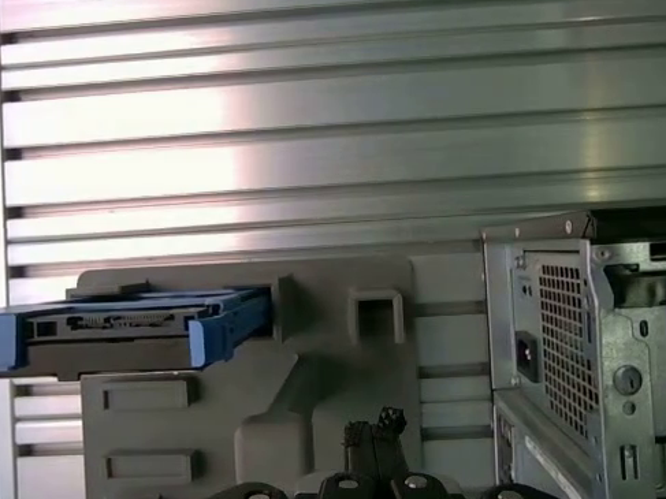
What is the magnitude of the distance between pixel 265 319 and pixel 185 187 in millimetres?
113

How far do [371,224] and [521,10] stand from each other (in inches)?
6.73

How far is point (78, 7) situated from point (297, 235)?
0.708ft

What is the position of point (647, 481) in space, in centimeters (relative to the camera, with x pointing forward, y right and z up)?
(17.6, 10.3, -7.6)

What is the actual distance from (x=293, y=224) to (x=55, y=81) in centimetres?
19.0

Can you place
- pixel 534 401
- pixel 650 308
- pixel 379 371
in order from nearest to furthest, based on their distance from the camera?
pixel 650 308, pixel 534 401, pixel 379 371

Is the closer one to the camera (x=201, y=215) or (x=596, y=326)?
(x=596, y=326)

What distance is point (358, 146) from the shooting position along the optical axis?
351mm

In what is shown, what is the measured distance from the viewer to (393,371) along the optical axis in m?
0.34

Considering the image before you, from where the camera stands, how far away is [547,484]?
24.7cm

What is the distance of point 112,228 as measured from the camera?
1.185 ft

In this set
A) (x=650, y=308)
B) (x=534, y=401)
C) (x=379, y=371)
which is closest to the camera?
(x=650, y=308)

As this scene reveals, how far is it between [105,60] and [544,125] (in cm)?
29.4

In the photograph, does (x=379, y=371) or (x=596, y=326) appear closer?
(x=596, y=326)

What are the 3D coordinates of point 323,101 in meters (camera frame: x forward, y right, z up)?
(0.352, -0.006, 0.097)

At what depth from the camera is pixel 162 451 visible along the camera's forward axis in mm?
347

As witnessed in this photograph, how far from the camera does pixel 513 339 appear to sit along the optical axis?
32.7 centimetres

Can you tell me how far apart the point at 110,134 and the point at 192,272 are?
0.11 metres

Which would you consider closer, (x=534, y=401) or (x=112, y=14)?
(x=534, y=401)

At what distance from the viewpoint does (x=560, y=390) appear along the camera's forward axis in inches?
10.16

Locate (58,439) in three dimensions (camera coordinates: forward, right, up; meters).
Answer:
(0.362, -0.183, -0.126)

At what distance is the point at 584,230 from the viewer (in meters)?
0.18

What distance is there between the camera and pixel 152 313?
0.20 meters
